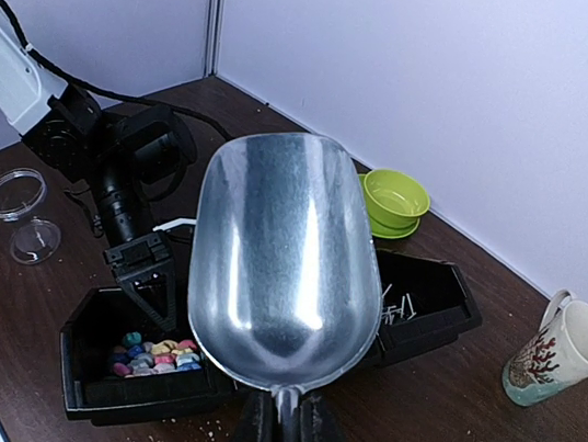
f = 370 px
Prompt: Which sits further from the lens, the point at (20, 125) or the point at (116, 178)?
Response: The point at (116, 178) is more distant.

Prompt: Along the viewing direction, how far away is the point at (560, 321)? Use millimetres.
Response: That's 337 mm.

Prompt: How far off is the point at (546, 396) from the point at (116, 178)? Use millimetres.
Response: Somewhere around 568 mm.

Prompt: what depth is the point at (546, 396) at
Use millimetres.
Response: I'd estimate 360 mm.

Prompt: How far is the point at (560, 321) away from the point at (20, 125)? Use millimetres.
Response: About 592 mm apart.

Prompt: What's the length of the vector from the point at (395, 308) to the point at (32, 103)? Use millimetres.
Response: The distance is about 426 mm.

Prompt: depth of the point at (395, 308)
Use millimetres.
Response: It's roughly 404 mm from the lens.

Prompt: In this picture, how far from the camera is the point at (555, 136)? Use millimetres.
Response: 458 mm, roughly.

